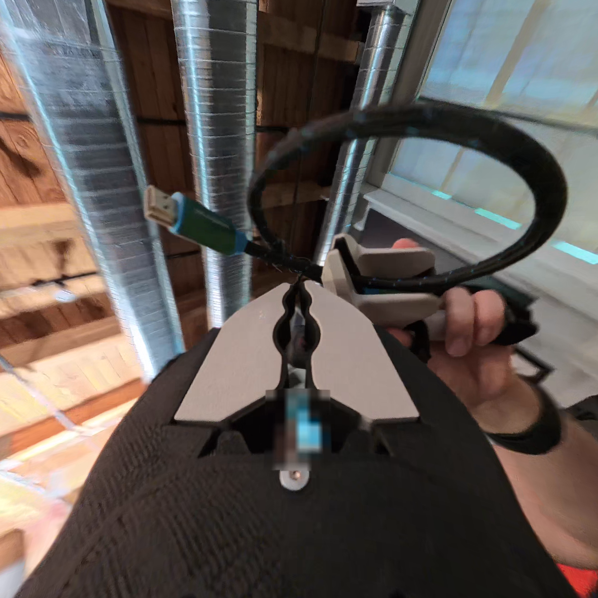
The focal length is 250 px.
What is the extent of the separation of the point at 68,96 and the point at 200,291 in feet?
6.862

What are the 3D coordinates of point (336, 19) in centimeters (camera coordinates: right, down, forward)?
(33.8, -249.8, 224.0)

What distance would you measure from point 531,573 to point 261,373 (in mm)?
65

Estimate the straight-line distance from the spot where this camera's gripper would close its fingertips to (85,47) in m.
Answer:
1.811

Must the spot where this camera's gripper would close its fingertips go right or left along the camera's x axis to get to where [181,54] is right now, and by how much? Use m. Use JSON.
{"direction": "left", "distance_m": 0.647}

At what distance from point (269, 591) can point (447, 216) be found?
3136mm

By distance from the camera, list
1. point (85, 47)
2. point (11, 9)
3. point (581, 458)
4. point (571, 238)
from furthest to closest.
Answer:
point (571, 238) → point (85, 47) → point (11, 9) → point (581, 458)

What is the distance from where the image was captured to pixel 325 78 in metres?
2.499

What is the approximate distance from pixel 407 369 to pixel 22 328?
10.770ft

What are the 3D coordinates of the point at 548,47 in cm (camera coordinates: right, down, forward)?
(179.0, -180.3, 179.7)

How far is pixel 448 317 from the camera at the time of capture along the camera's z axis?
0.168 metres

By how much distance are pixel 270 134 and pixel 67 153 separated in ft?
5.735

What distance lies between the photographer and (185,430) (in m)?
0.062

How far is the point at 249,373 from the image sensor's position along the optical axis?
7.6 cm

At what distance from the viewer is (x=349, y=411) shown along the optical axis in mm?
66

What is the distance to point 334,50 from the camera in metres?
2.117

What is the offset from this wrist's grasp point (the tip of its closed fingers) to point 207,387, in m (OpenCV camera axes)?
(-0.025, 0.032, -0.072)

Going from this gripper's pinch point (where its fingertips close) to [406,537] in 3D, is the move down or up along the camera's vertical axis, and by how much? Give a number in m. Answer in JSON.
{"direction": "down", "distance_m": 0.047}

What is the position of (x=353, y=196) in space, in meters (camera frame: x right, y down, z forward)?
(0.580, -1.106, 2.695)

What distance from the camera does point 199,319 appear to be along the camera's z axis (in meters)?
3.086

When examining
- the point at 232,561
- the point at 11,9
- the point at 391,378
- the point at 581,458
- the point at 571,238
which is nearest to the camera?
the point at 232,561

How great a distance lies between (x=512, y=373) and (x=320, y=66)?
3.183 m

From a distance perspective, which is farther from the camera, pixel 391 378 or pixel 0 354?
pixel 0 354

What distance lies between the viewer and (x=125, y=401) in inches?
121.13

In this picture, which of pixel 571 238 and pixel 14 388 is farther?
pixel 14 388

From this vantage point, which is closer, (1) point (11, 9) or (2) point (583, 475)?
(2) point (583, 475)

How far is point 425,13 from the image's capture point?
219.7 cm
